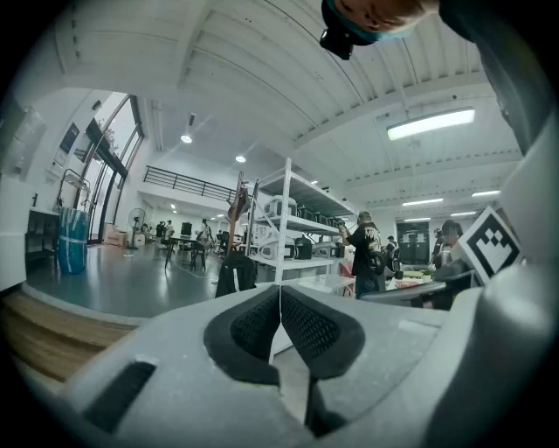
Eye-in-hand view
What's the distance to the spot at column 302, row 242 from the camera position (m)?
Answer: Maybe 1.476 m.
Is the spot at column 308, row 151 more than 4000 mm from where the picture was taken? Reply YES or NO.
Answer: NO
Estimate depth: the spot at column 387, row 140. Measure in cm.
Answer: Around 161.7 cm.
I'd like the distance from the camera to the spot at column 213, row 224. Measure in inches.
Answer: Estimated at 225.1 in.
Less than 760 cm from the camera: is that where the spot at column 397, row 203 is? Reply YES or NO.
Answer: YES
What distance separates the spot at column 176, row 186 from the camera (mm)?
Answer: Roughly 5005 mm from the viewpoint.
